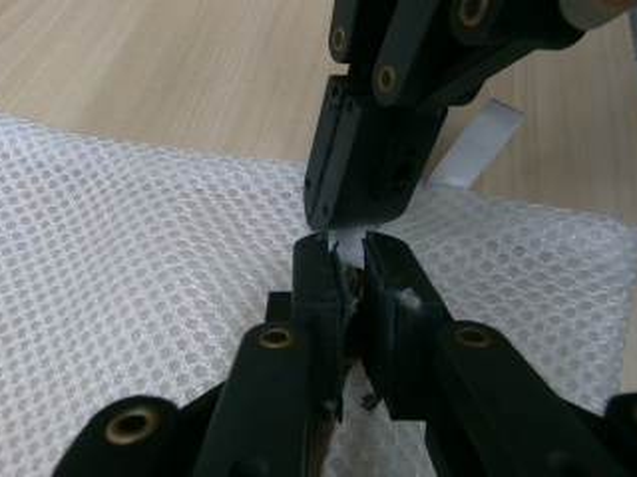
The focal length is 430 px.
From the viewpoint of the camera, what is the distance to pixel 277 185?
0.13 meters

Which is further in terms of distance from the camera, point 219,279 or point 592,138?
point 592,138

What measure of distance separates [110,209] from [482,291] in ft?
0.36

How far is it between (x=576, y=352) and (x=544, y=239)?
2.8 centimetres

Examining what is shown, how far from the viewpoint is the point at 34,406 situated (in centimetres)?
10.4

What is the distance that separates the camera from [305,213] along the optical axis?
4.74 inches

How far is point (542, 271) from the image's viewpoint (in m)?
0.11

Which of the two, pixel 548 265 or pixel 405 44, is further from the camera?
pixel 548 265

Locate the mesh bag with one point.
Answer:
[90, 247]

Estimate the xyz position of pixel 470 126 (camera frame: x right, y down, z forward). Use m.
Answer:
(0.044, -0.033, 0.126)

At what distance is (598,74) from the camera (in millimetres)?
157

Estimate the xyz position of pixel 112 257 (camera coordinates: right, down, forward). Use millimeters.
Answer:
(-59, 5, 122)

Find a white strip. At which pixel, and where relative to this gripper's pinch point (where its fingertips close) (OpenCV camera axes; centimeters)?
(476,150), offset (3.8, -3.3, 1.1)

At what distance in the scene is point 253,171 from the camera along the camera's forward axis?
0.13 metres

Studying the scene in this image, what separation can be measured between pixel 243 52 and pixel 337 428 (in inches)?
5.48

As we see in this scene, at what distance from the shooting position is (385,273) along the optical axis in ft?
0.26

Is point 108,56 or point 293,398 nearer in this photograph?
point 293,398

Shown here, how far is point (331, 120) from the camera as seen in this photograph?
0.10m

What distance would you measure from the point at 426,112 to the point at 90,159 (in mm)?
106
